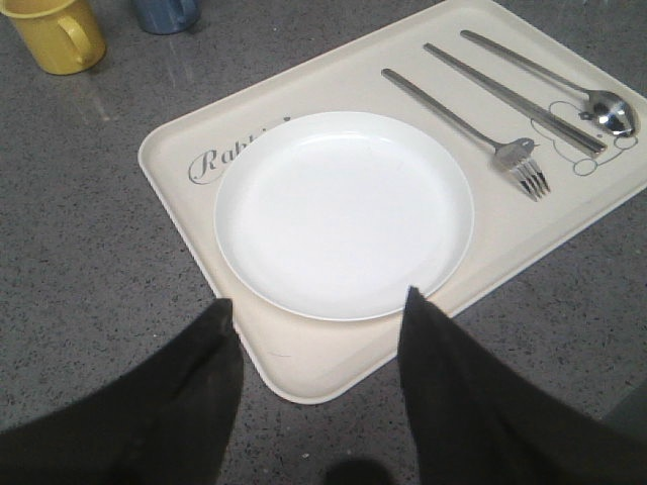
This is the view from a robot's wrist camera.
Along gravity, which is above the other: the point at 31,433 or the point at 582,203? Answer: the point at 31,433
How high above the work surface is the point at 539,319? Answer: 0.0 centimeters
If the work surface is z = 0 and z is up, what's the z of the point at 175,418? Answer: 22.2 centimeters
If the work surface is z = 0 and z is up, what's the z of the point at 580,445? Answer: 22.9 centimeters
